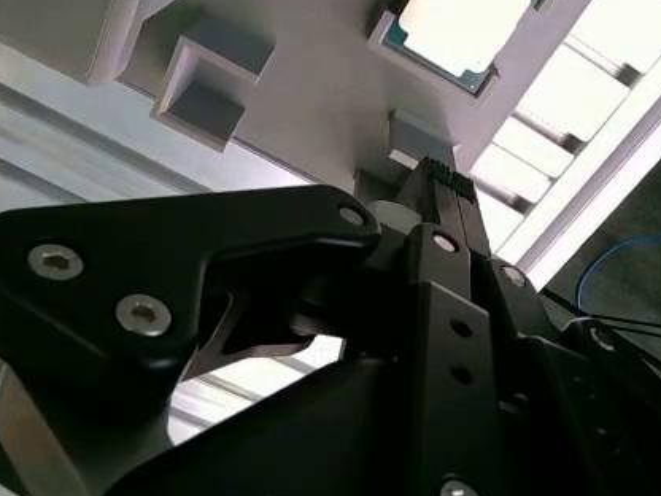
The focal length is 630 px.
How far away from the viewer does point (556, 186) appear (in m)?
0.311

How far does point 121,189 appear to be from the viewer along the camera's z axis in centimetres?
33.2

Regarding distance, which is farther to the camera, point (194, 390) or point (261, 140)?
point (194, 390)

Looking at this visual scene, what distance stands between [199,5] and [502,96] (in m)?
0.139

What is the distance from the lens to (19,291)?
0.074m

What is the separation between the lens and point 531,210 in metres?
0.320

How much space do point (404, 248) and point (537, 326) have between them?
0.030 m

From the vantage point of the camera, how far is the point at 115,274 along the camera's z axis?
0.082 m

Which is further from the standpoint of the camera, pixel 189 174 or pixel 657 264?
pixel 657 264

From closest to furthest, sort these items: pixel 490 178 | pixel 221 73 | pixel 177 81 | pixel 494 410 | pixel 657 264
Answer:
pixel 494 410 → pixel 177 81 → pixel 221 73 → pixel 490 178 → pixel 657 264

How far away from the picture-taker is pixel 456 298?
0.103 metres

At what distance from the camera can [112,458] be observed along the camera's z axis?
0.073 metres

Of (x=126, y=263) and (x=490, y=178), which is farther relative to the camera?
(x=490, y=178)

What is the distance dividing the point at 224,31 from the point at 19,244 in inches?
8.26

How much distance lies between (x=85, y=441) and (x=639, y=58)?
283 mm

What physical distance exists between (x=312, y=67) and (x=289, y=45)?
0.044 feet

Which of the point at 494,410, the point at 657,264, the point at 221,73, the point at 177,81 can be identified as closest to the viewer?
the point at 494,410

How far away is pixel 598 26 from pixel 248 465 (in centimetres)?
26.5

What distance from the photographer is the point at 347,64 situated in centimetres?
28.1

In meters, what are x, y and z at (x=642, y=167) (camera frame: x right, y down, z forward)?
(0.155, -0.040, 0.301)

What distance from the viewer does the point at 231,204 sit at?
0.106 m

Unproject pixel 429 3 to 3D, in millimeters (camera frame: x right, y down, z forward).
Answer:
(40, -98, 249)

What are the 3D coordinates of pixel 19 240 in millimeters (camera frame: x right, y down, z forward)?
(-39, -1, 81)
